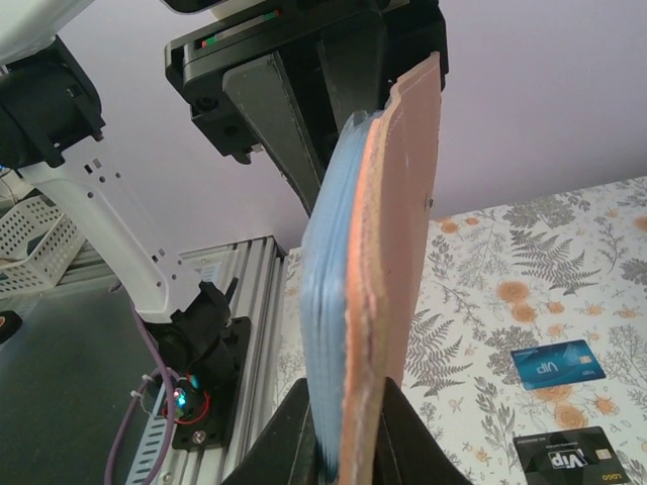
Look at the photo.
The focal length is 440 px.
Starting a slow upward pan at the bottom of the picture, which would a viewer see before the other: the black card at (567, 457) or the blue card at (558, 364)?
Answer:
The black card
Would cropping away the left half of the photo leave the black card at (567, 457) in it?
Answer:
Yes
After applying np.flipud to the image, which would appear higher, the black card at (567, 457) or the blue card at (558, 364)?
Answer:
The black card
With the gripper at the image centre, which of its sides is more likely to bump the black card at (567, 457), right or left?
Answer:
Right
